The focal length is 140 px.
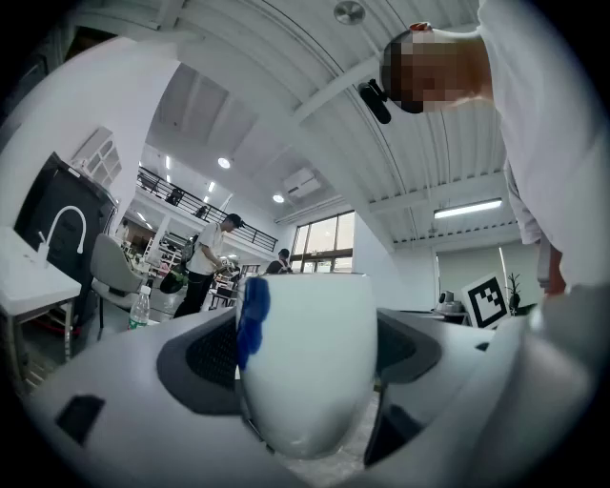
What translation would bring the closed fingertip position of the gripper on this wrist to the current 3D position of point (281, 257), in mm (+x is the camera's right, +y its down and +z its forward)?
(-439, 236, 2473)

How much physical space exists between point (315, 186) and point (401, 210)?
3.638m

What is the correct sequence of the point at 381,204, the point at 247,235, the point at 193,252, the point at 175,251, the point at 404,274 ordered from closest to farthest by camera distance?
1. the point at 193,252
2. the point at 381,204
3. the point at 404,274
4. the point at 175,251
5. the point at 247,235

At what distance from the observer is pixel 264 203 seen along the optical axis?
6.884m

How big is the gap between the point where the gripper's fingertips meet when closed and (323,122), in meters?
1.873

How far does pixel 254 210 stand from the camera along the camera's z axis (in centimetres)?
676.6

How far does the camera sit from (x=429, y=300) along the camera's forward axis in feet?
8.268

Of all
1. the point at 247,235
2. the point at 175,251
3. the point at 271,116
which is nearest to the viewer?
the point at 271,116

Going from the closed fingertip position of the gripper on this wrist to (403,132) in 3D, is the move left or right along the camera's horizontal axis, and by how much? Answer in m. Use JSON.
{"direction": "right", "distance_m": 1.080}

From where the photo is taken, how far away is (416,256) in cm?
310.4

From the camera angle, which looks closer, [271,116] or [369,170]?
[271,116]

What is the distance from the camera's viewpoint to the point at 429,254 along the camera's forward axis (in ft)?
9.548

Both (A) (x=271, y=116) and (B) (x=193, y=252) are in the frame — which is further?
(B) (x=193, y=252)

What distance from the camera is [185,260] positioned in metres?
1.322

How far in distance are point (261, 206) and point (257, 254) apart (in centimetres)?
239.1

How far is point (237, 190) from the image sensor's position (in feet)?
19.986

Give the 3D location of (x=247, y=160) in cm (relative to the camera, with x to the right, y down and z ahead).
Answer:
(-224.1, -315.4, 492.1)

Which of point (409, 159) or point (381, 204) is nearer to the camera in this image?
point (409, 159)

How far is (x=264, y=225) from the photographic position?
7114 millimetres

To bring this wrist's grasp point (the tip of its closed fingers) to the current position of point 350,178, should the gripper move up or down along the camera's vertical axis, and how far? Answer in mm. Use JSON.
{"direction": "up", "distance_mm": 961}

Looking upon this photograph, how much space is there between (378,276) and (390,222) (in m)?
1.562

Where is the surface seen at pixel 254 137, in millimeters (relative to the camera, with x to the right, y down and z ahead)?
(-1693, -3514, 4082)

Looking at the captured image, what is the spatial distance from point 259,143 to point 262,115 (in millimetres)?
4033

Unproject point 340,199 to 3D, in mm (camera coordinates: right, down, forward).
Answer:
(1345, -1611, 5267)

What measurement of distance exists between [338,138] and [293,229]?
568.4 centimetres

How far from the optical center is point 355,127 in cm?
131.9

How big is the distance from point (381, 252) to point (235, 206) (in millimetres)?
6177
